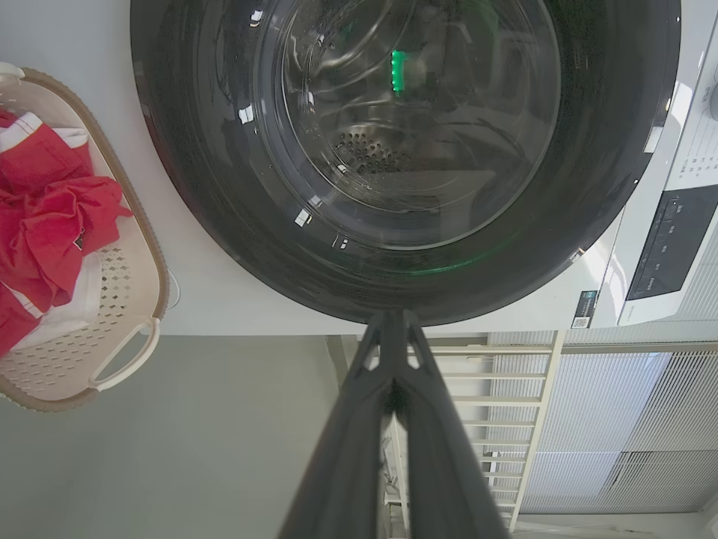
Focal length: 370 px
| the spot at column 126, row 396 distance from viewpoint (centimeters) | 60 |
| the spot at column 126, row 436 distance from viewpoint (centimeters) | 60 |
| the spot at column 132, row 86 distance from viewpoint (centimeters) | 42 |
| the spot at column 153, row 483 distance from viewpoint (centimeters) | 66 |
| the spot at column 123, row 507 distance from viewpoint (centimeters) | 59 |
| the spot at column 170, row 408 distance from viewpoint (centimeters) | 71 |
